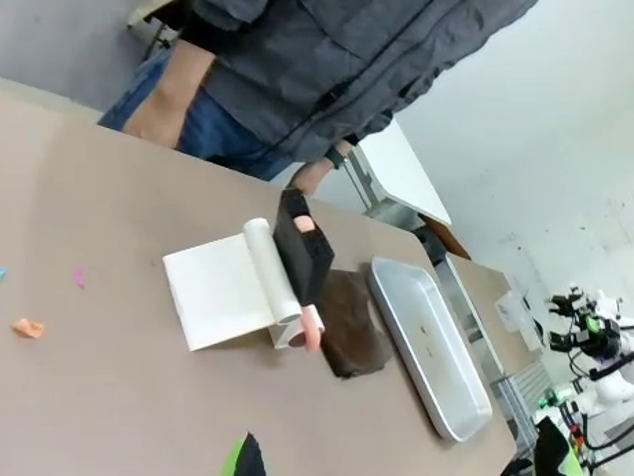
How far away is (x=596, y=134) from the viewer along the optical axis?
377.7 cm

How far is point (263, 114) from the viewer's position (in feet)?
2.433

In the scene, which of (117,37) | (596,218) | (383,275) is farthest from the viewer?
(596,218)

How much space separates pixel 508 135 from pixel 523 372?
2.249 meters

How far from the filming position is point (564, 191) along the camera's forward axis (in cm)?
388.4

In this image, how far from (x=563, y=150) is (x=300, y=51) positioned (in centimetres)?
393.7

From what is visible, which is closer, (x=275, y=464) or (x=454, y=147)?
(x=275, y=464)

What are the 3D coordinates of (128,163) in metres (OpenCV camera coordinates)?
(-0.208, -0.084, 0.522)

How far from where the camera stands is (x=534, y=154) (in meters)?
4.080

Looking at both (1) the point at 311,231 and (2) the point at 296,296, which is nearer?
(1) the point at 311,231

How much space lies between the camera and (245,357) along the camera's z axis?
20.03 inches

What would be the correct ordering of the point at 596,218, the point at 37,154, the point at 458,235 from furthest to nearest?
the point at 458,235 > the point at 596,218 > the point at 37,154

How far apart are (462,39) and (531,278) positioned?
363.9cm

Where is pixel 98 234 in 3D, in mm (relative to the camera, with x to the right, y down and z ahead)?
(-203, -6, 435)

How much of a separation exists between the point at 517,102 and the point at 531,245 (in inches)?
48.96

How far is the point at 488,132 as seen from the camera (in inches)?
149.34

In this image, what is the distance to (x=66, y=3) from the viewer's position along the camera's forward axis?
1.921 meters

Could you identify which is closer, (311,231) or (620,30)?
(311,231)

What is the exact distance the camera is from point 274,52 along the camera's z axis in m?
0.679

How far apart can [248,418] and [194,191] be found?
0.281 meters

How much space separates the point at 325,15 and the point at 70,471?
0.614m

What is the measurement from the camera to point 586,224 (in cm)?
372.6

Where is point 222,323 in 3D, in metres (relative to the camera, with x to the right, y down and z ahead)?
(-0.091, 0.080, 0.463)
